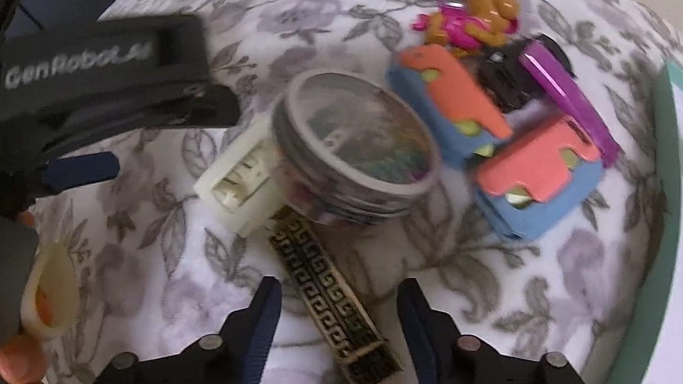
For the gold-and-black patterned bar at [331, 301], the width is 0.022 m.
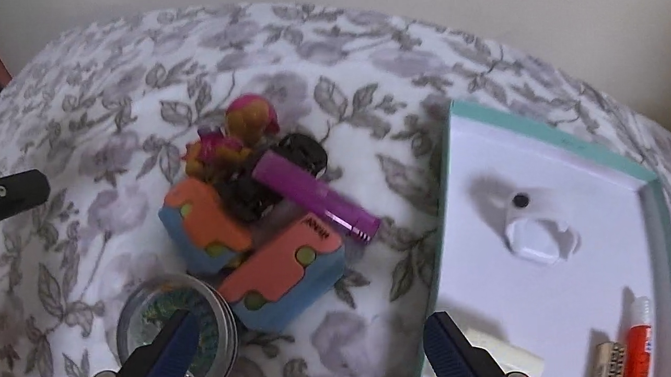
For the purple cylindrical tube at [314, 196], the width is 0.019 m.
